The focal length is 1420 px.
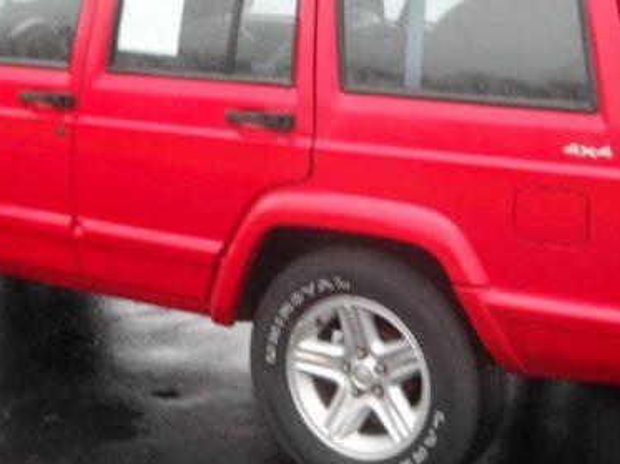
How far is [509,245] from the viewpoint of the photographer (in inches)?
155

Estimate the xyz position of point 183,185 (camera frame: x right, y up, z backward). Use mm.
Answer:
(-398, 146, -4478)

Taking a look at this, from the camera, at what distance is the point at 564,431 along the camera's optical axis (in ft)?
16.2

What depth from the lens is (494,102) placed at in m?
3.99

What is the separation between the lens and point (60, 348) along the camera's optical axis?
5.70 metres

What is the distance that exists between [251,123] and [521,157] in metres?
0.87

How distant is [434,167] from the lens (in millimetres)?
4014

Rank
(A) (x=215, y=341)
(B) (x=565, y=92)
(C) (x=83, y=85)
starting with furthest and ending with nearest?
(A) (x=215, y=341) → (C) (x=83, y=85) → (B) (x=565, y=92)

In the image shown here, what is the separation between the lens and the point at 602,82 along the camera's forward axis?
149 inches

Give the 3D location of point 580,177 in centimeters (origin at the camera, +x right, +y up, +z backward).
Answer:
(72, 15, -381)

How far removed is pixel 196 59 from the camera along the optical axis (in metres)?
4.51

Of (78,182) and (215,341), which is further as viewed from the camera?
(215,341)

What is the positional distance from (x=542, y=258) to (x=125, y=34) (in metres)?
1.62

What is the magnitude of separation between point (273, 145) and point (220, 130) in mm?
207

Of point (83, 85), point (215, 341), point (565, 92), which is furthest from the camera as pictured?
point (215, 341)

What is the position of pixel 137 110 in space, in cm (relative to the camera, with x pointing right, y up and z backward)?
(-56, 39, -455)

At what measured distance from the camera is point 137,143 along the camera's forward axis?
4.56m

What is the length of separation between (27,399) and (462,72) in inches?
82.6

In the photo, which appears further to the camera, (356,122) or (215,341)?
(215,341)

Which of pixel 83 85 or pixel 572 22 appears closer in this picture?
pixel 572 22

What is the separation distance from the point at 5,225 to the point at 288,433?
4.16 ft

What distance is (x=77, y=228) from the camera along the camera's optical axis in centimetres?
475

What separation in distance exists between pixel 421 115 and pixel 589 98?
494 mm
